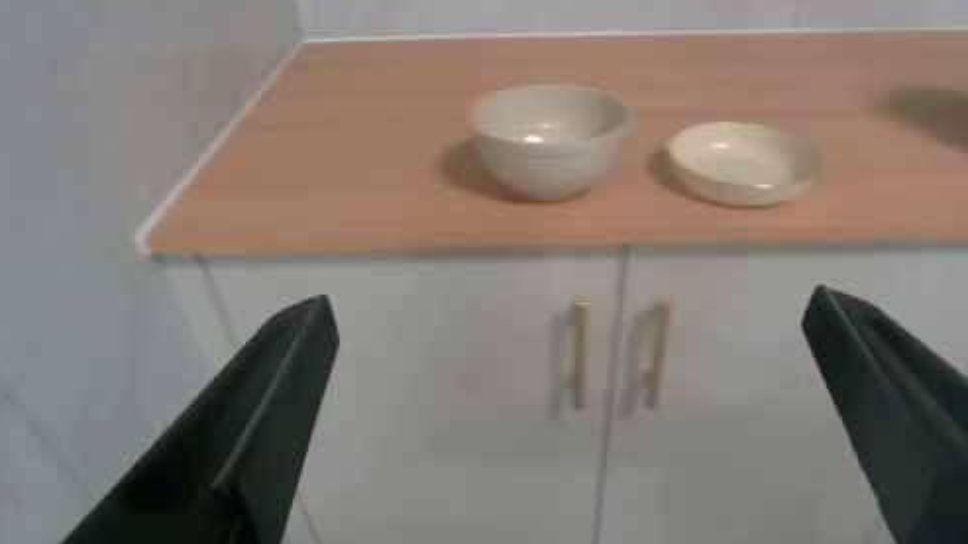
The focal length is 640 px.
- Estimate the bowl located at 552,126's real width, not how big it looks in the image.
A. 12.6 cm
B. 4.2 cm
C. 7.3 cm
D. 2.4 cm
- A. 12.6 cm
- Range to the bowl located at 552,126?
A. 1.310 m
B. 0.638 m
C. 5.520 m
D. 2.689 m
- B. 0.638 m
